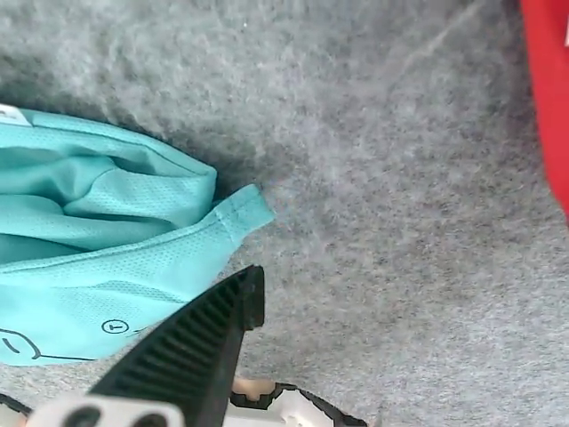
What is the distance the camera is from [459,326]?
21.3 cm

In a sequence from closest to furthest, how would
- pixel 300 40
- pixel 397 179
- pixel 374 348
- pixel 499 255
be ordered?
pixel 300 40 < pixel 397 179 < pixel 499 255 < pixel 374 348

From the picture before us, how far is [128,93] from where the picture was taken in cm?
14.3

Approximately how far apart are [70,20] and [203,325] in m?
0.106

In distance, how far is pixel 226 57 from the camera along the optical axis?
5.27 inches

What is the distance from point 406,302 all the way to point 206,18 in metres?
0.156

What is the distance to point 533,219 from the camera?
168mm

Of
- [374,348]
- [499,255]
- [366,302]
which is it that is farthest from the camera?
[374,348]

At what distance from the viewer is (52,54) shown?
0.136m

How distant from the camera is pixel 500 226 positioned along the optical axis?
0.562 ft

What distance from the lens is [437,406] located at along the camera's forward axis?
0.266 metres

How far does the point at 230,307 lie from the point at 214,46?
8.4cm

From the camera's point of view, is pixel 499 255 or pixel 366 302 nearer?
pixel 499 255

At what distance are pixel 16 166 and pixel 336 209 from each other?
120mm

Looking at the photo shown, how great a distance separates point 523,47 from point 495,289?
0.115 m

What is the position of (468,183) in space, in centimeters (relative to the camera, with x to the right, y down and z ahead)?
(7.0, -1.2, 15.9)

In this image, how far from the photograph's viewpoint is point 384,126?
0.480 ft

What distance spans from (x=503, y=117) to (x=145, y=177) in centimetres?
12.7

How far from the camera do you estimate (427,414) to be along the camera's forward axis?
0.272 meters

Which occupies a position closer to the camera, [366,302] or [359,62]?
[359,62]

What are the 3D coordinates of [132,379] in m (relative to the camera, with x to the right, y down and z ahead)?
(-0.033, 0.034, 0.082)

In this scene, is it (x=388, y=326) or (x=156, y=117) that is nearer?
(x=156, y=117)

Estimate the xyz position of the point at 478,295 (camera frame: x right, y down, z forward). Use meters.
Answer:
(0.091, 0.040, 0.198)
